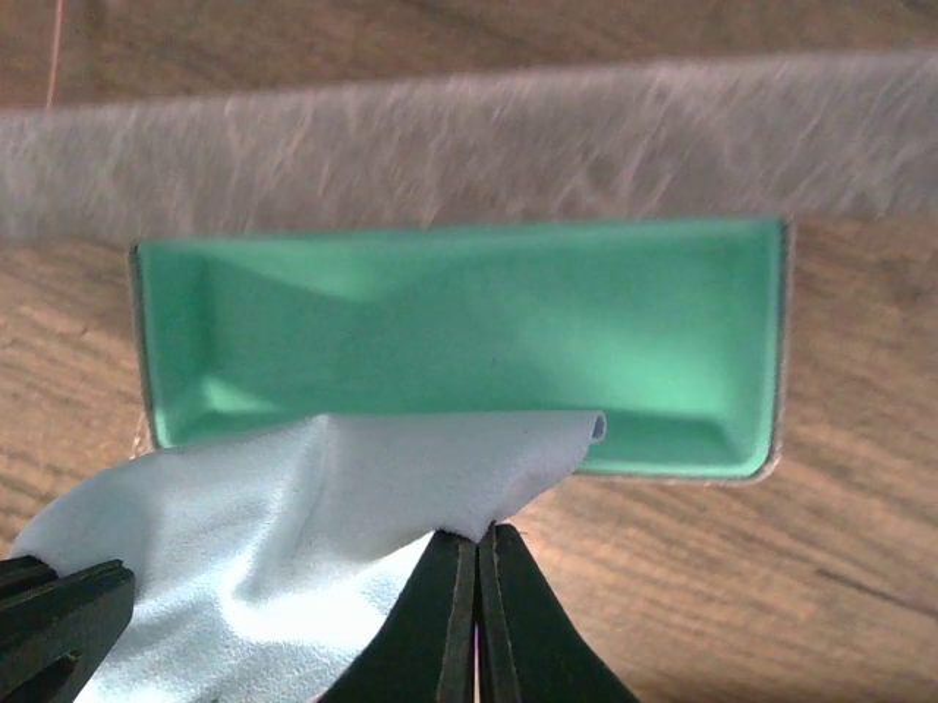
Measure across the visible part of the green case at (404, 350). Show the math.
Actual span ≈ 16.7 cm
Edge pixels: (142, 350), (780, 350)
Span in pixels = 780 - 142 = 638 px
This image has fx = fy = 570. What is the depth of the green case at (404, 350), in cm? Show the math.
Depth = focal length * actual span / span in pixels = 570 * 16.7 / 638 = 14.9 cm
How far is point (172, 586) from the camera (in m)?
0.118
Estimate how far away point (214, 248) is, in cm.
16.1
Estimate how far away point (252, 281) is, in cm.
16.1
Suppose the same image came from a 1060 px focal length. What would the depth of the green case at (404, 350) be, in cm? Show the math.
Depth = focal length * actual span / span in pixels = 1060 * 16.7 / 638 = 27.7 cm
